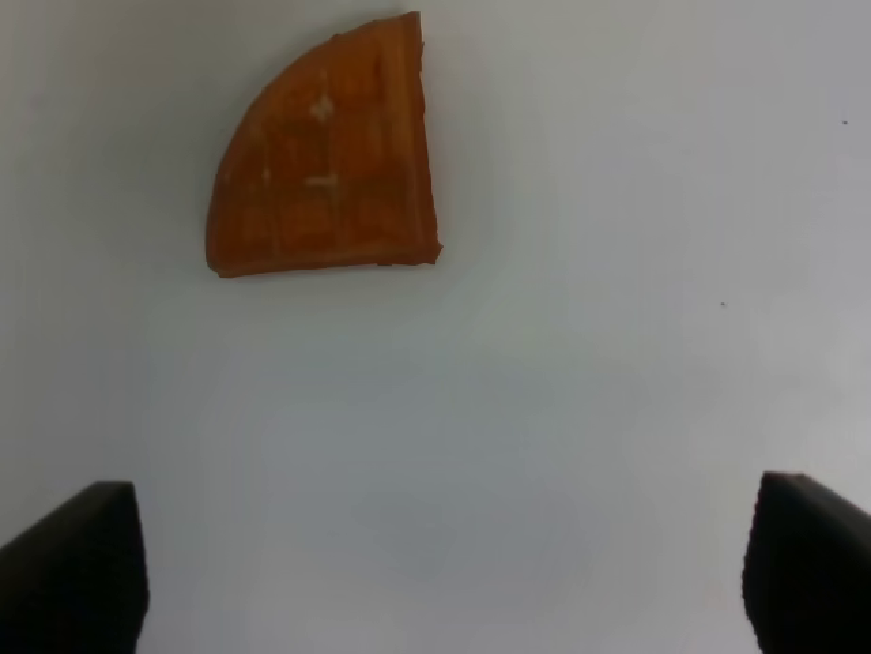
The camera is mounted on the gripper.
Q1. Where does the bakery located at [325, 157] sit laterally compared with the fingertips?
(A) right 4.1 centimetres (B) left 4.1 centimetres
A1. (B) left 4.1 centimetres

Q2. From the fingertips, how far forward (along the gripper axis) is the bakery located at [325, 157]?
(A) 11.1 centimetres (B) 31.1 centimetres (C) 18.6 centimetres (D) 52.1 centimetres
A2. (C) 18.6 centimetres

